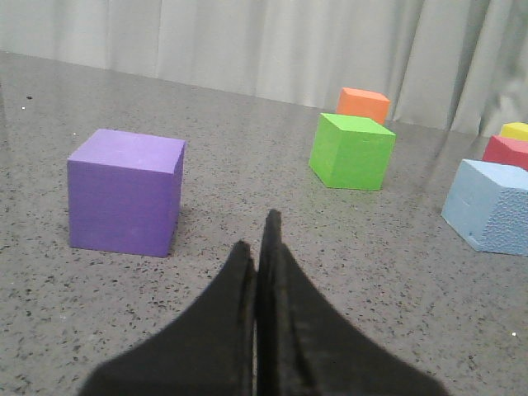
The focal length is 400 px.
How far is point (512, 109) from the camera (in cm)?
74.8
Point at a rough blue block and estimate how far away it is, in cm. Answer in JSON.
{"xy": [491, 206], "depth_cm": 32.9}
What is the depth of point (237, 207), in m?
0.339
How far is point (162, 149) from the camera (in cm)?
26.8
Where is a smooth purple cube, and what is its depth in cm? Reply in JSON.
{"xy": [125, 191], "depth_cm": 24.0}
